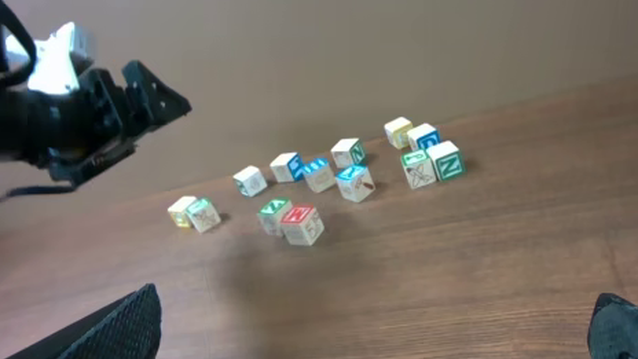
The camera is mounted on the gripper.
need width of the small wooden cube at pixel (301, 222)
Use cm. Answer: Around 4.0 cm.
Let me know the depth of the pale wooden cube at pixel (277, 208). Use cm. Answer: Around 49.5 cm.
